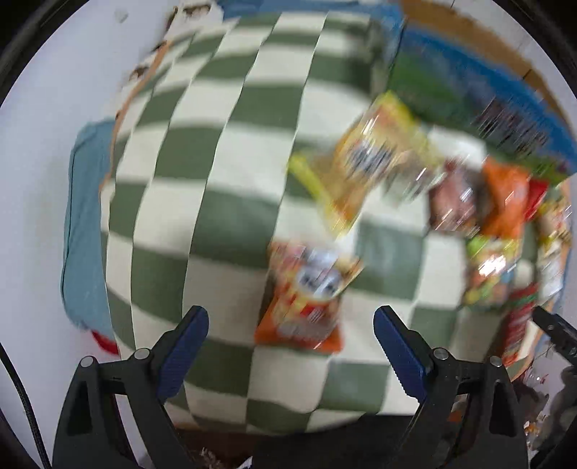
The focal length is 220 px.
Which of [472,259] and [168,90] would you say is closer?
[472,259]

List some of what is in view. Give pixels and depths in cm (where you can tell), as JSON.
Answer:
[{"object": "white wall", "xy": [43, 144]}, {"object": "orange panda snack bag", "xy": [306, 299]}, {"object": "yellow snack bag", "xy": [364, 162]}, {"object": "box", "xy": [487, 90]}, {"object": "green-and-white checked cloth", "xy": [202, 216], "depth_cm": 18.6}]

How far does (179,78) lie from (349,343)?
1.223 ft

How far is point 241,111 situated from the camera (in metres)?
0.192

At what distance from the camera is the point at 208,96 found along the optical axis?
198mm

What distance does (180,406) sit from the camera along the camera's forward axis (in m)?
0.174

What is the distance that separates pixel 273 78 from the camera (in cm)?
19.3

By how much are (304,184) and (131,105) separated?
308mm

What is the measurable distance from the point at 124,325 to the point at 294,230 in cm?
21.5

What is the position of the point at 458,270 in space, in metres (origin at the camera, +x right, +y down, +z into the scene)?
(0.160, 0.024, 0.167)

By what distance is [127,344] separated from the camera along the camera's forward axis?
0.182 metres

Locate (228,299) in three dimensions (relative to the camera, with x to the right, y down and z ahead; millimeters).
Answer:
(-53, 47, 180)

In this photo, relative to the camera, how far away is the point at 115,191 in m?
0.198

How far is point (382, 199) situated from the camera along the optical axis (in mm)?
177

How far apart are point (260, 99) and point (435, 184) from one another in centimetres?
19.1

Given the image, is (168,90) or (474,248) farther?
(168,90)

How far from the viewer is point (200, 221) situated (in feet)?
0.608
